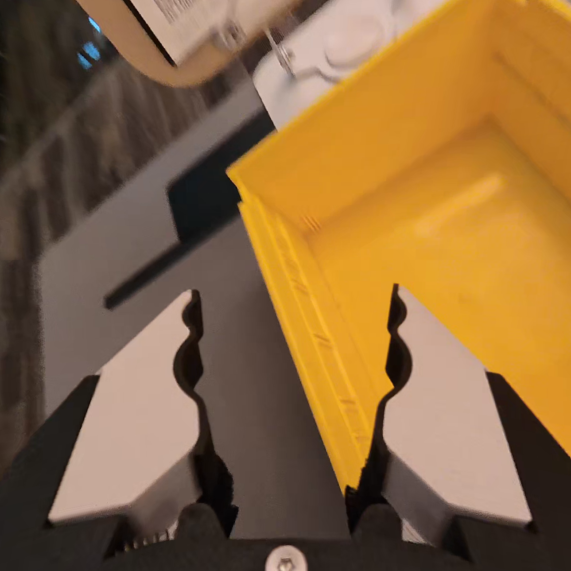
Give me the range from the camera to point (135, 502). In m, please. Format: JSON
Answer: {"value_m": 0.060}
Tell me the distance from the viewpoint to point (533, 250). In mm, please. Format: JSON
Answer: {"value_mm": 255}
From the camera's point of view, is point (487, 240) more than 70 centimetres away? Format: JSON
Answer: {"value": false}
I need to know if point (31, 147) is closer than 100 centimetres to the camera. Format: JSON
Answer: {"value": false}
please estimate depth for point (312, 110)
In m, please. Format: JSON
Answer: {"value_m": 0.264}
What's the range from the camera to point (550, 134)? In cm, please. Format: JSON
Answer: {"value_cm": 24.4}
